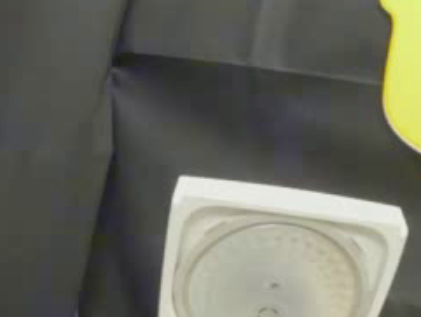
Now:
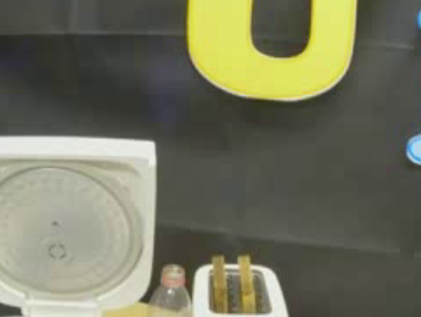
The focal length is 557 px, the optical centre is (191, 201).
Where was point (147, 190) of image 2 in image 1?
[389, 260]
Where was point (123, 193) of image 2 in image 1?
[360, 260]
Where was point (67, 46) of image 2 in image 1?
[246, 78]
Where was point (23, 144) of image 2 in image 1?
[258, 194]
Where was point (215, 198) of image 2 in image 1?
hidden
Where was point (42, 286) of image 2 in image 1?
out of view
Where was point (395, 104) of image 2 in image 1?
out of view
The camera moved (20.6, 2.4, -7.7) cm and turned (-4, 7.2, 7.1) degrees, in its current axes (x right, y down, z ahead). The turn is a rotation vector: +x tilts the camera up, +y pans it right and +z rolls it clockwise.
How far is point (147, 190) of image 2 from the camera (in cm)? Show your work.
Same point in image 1: (389, 260)
Lens distortion: too large to triangulate
Depth ≈ 69.0 cm
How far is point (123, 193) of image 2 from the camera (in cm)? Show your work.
Same point in image 1: (360, 260)
Lens distortion: too large to triangulate
Depth ≈ 69.5 cm
